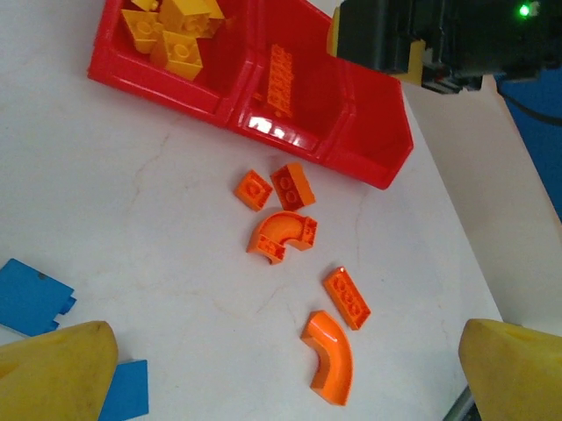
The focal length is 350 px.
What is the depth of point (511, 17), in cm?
19.7
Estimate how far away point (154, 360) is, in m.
0.250
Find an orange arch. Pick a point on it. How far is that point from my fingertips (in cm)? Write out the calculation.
Where the fingertips would meet: at (287, 338), depth ≈ 9.4 cm
Orange arch: at (322, 335), depth ≈ 33.4 cm
Forward = object depth − fingertip depth = 33.4 − 9.4 = 24.0 cm
Right of the fingertips ≈ 3.8 cm
Down from the fingertips ≈ 8.7 cm
Total distance = √(forward² + right² + down²) = √(24.0² + 3.8² + 8.7²) = 25.8 cm
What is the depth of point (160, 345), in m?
0.256
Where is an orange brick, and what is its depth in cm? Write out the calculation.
Position in the image: (340, 287)
Edge pixels: (331, 273), (362, 323)
Apparent size = √((362 − 331)² + (323 − 273)²) = 59 px
True size ≈ 6.6 cm
Distance = focal length × true size / apparent size = 350 × 6.6 / 59 = 39.2 cm
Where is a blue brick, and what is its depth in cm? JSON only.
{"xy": [32, 297], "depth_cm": 19.4}
